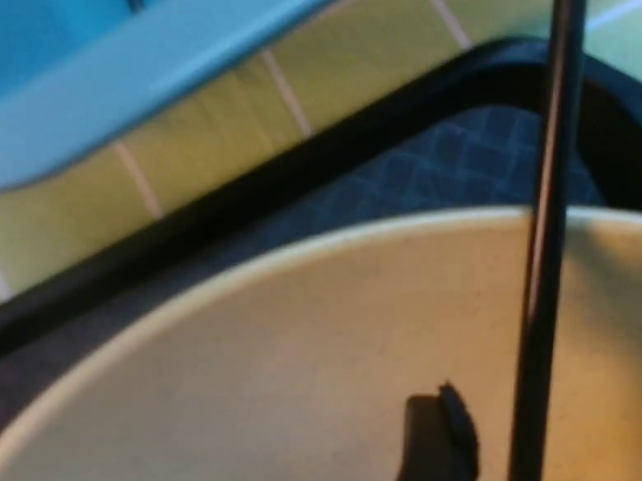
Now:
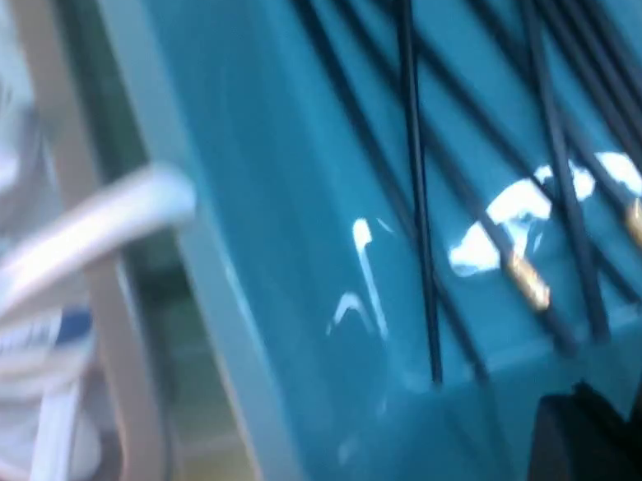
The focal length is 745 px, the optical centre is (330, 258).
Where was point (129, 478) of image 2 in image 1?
out of view
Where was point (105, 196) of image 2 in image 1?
out of view
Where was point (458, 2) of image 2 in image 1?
out of view
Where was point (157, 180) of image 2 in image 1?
out of view
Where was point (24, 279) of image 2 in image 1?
out of view
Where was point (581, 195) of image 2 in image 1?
out of view
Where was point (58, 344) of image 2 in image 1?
out of view
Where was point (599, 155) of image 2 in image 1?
out of view
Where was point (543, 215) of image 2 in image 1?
out of view
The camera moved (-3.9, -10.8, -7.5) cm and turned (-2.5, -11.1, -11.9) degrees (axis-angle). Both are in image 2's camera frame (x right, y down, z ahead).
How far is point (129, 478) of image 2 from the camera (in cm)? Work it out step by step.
In image 1: out of view, so can't triangulate
Depth ≈ 22.7 cm
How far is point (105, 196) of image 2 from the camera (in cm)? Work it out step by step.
In image 1: out of view, so can't triangulate
Depth ≈ 22.4 cm
